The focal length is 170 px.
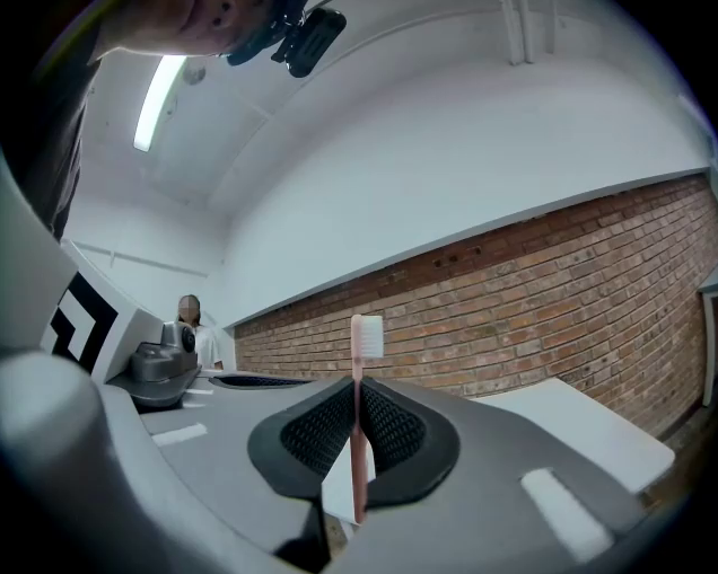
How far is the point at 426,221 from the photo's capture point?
669 millimetres

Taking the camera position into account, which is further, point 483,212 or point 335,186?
point 335,186

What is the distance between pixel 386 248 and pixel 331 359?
2.276 ft

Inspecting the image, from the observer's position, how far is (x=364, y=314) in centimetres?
89.8

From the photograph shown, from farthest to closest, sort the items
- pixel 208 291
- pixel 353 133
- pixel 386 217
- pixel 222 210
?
1. pixel 222 210
2. pixel 208 291
3. pixel 353 133
4. pixel 386 217

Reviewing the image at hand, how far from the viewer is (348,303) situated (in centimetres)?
96.2

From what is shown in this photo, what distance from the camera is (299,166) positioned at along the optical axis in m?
1.32

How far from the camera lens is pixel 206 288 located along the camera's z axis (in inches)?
64.92

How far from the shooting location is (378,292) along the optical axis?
2.868ft

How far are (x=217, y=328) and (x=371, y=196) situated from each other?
6.871ft

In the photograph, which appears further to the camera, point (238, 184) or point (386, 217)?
point (238, 184)

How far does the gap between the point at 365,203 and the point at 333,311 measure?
64.0cm

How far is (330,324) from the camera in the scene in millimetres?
1002

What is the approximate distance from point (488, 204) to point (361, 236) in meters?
0.58

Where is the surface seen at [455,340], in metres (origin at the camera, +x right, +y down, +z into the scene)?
(0.405, 0.223, 0.644)

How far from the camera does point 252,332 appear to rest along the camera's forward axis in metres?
1.49

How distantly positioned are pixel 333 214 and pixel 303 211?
12.63 inches

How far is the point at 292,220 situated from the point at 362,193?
1.941 ft

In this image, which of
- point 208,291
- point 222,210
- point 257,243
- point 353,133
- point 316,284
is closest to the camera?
point 316,284

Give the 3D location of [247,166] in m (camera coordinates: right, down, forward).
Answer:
(-1.265, -1.375, 1.500)

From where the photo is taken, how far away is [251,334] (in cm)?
149.6

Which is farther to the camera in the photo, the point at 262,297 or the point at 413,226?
the point at 262,297

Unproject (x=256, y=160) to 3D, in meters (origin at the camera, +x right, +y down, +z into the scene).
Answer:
(-1.137, -1.408, 1.476)
